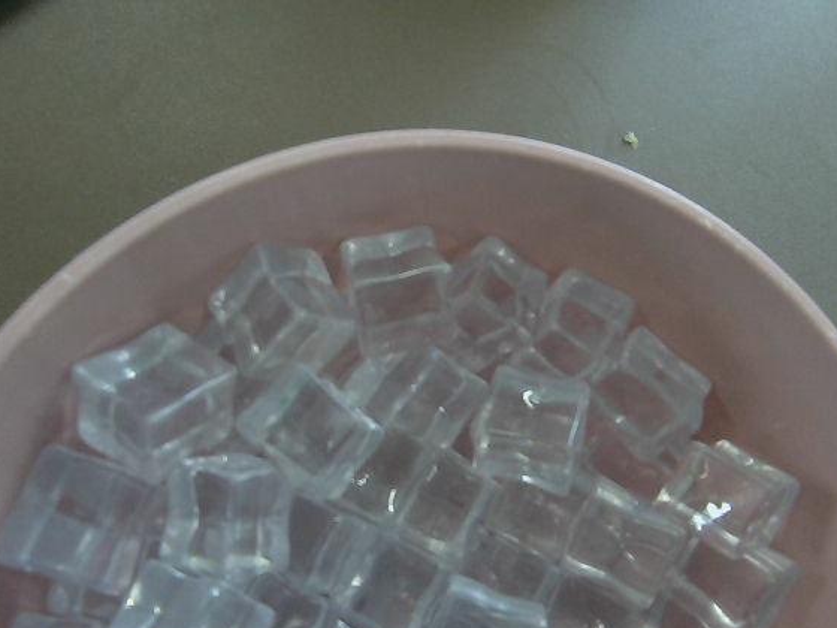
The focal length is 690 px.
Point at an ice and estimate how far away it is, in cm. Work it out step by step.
Location: (157, 392)
Opposite edges: (83, 438), (233, 367)
Size in pixels = √((233 − 83)² + (438 − 367)²) = 166 px
Real size ≈ 3.2 cm
Depth = focal length × real size ÷ size in pixels = 690 × 3.2 ÷ 166 = 13.3 cm
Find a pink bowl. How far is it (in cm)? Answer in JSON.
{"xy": [795, 399], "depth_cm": 15.6}
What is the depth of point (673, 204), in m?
0.138
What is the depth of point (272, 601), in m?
0.151
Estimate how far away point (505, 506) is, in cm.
17.2
